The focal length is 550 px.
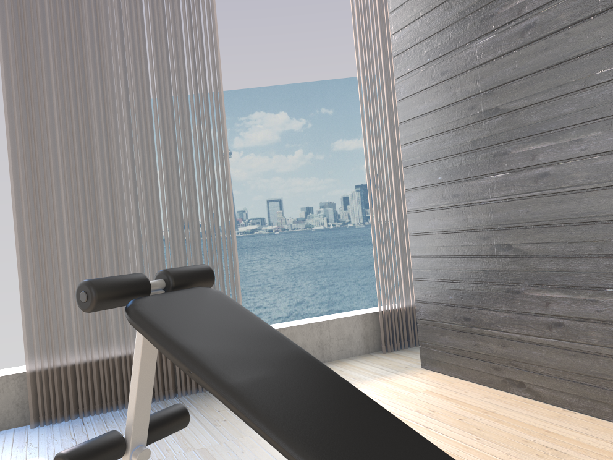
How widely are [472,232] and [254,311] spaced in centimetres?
3060

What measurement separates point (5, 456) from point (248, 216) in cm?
3048

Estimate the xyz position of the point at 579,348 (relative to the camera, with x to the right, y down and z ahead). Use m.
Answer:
(1.08, 0.47, 2.17)

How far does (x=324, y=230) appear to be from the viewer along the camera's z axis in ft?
106

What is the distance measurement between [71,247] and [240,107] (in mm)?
30982

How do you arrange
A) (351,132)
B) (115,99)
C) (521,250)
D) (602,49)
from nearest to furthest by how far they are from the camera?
(602,49), (521,250), (115,99), (351,132)

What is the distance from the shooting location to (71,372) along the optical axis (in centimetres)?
274

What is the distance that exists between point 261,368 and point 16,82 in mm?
2191

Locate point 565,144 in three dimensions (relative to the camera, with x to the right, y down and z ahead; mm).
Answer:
(1021, -338, 2157)

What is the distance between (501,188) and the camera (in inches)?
97.2

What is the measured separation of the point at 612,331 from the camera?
204 centimetres

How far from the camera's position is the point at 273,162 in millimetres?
32538

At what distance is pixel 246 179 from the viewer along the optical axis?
32667mm

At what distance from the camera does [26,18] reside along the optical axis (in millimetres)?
2715

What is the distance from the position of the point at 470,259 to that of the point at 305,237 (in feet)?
97.6

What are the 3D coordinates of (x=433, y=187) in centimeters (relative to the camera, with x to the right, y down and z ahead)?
(67, -23, 289)

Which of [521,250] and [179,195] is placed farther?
[179,195]

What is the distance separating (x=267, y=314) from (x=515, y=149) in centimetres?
3083

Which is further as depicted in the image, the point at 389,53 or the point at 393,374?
the point at 389,53

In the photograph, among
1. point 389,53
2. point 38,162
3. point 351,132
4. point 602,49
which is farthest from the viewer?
point 351,132

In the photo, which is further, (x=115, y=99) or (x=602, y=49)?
(x=115, y=99)

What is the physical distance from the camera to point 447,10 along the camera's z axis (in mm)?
2688

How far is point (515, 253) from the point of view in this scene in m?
2.43
